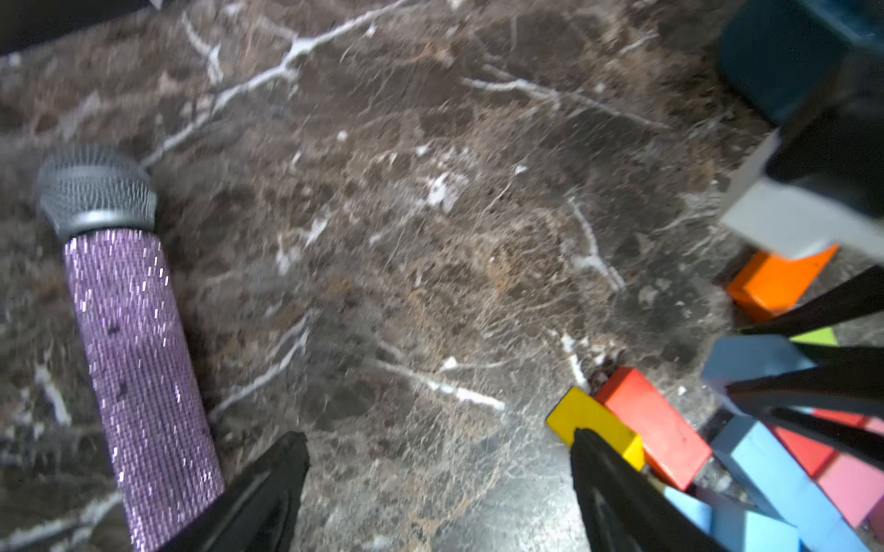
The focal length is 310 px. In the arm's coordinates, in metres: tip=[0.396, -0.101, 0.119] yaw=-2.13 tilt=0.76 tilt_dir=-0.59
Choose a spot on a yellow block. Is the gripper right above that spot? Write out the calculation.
Yellow block: at (578, 412)
Going straight down, the gripper lands at: (429, 404)
Gap right in the picture ~ 0.089 m
Gap up in the picture ~ -0.003 m
Picture right, in the arm's axes = (cos(yaw), sin(yaw)) = (cos(-2.13), sin(-2.13)) = (-0.531, -0.848)
Picture up, in the arm's axes = (-sin(yaw), cos(yaw)) = (0.848, -0.531)
Move = gap right * picture right + gap up * picture up = 0.089 * (-0.531, -0.848) + (-0.003) * (0.848, -0.531) = (-0.050, -0.074) m
Target = tip + move = (0.396, -0.101) + (-0.050, -0.074) = (0.346, -0.175) m
Distance to move = sqrt((-0.050)**2 + (-0.074)**2) = 0.089 m
Lined up (within 0.02 m)? 0.089 >= 0.02, so no
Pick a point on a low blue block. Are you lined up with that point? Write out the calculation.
Low blue block: at (744, 357)
Going straight down, the gripper lands at: (429, 404)
Gap right in the picture ~ 0.162 m
Gap up in the picture ~ 0.025 m
Picture right, in the arm's axes = (cos(yaw), sin(yaw)) = (cos(-2.13), sin(-2.13)) = (-0.531, -0.848)
Picture up, in the arm's axes = (-sin(yaw), cos(yaw)) = (0.848, -0.531)
Move = gap right * picture right + gap up * picture up = 0.162 * (-0.531, -0.848) + 0.025 * (0.848, -0.531) = (-0.065, -0.151) m
Target = tip + move = (0.396, -0.101) + (-0.065, -0.151) = (0.331, -0.252) m
Distance to move = sqrt((-0.065)**2 + (-0.151)**2) = 0.164 m
Lined up (within 0.02 m)? 0.164 >= 0.02, so no
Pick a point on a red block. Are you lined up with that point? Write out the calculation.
Red block: at (677, 451)
Going straight down, the gripper lands at: (429, 404)
Gap right in the picture ~ 0.141 m
Gap up in the picture ~ -0.022 m
Picture right, in the arm's axes = (cos(yaw), sin(yaw)) = (cos(-2.13), sin(-2.13)) = (-0.531, -0.848)
Picture up, in the arm's axes = (-sin(yaw), cos(yaw)) = (0.848, -0.531)
Move = gap right * picture right + gap up * picture up = 0.141 * (-0.531, -0.848) + (-0.022) * (0.848, -0.531) = (-0.094, -0.108) m
Target = tip + move = (0.396, -0.101) + (-0.094, -0.108) = (0.302, -0.209) m
Distance to move = sqrt((-0.094)**2 + (-0.108)**2) = 0.143 m
Lined up (within 0.02 m)? 0.143 >= 0.02, so no
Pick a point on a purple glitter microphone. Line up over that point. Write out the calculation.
Purple glitter microphone: at (93, 186)
Going straight down, the gripper lands at: (429, 404)
Gap right in the picture ~ -0.185 m
Gap up in the picture ~ 0.109 m
Picture right, in the arm's axes = (cos(yaw), sin(yaw)) = (cos(-2.13), sin(-2.13)) = (-0.531, -0.848)
Picture up, in the arm's axes = (-sin(yaw), cos(yaw)) = (0.848, -0.531)
Move = gap right * picture right + gap up * picture up = -0.185 * (-0.531, -0.848) + 0.109 * (0.848, -0.531) = (0.191, 0.099) m
Target = tip + move = (0.396, -0.101) + (0.191, 0.099) = (0.587, -0.002) m
Distance to move = sqrt(0.191**2 + 0.099**2) = 0.215 m
Lined up before the move (within 0.02 m)? 0.215 >= 0.02, so no
